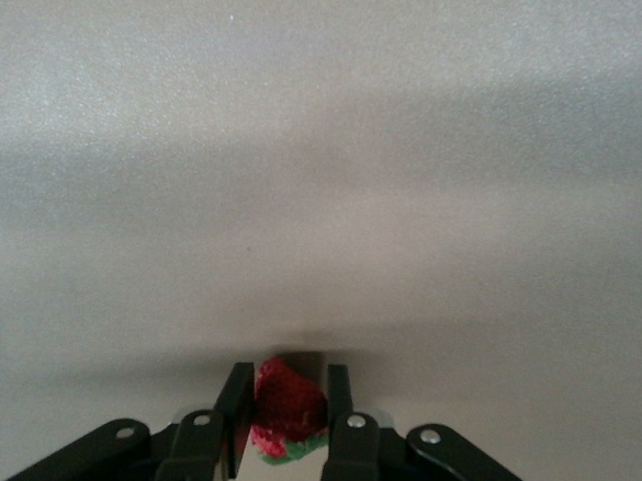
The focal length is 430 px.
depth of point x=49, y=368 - 17.3cm
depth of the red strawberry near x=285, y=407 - 14.3cm
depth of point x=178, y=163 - 14.7cm
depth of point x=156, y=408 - 17.6cm
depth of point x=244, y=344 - 16.5cm
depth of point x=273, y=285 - 15.7cm
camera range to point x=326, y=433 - 14.5cm
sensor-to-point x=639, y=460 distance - 17.0cm
